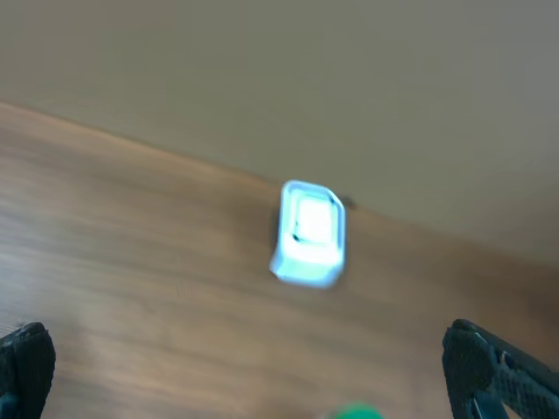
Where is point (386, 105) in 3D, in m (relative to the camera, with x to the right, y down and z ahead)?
(0.152, -0.150, 0.556)

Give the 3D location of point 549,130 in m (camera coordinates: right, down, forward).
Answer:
(0.386, -0.113, 0.570)

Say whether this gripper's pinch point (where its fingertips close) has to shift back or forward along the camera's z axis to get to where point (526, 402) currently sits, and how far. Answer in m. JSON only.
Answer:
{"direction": "back", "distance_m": 0.024}

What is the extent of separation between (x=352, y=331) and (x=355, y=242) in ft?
0.546

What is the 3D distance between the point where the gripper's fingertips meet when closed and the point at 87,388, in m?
0.382

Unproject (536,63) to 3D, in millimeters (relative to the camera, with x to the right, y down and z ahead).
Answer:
(322, -184, 499)

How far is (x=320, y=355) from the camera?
19.78 inches

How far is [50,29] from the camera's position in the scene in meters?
0.502

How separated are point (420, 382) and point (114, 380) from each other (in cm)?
39.8

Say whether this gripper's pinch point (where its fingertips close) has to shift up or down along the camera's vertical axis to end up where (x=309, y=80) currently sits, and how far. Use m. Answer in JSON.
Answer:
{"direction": "up", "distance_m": 0.215}

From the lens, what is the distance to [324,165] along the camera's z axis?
650 mm

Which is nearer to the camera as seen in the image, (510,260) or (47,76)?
(47,76)

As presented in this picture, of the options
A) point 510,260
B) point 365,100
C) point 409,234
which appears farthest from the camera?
point 510,260

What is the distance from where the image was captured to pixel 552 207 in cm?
68.1

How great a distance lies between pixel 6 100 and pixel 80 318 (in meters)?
0.418

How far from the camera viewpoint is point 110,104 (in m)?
0.586

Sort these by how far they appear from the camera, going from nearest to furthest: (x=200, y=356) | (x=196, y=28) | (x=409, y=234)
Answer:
(x=200, y=356), (x=196, y=28), (x=409, y=234)

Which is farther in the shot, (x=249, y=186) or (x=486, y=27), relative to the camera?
(x=249, y=186)

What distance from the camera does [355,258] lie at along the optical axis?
2.086 ft

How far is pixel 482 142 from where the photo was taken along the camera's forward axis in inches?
23.35

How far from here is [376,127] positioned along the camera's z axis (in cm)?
58.6

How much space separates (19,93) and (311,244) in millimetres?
529

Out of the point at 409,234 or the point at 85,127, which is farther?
the point at 409,234

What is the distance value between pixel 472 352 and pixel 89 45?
59.5 centimetres

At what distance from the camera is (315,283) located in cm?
56.5

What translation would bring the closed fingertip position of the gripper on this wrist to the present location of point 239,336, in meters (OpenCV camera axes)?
(-0.044, 0.129, 0.385)

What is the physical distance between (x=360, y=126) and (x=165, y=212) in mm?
324
